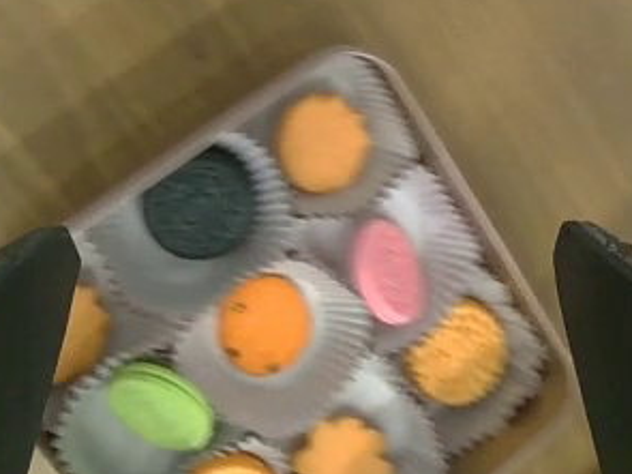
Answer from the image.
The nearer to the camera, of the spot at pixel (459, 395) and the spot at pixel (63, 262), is the spot at pixel (63, 262).
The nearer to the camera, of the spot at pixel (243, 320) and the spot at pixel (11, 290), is the spot at pixel (11, 290).
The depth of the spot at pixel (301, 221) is 352 millimeters.
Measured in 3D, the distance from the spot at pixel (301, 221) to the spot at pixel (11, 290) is 230 millimeters.
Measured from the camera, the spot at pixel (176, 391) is 339 millimeters away.
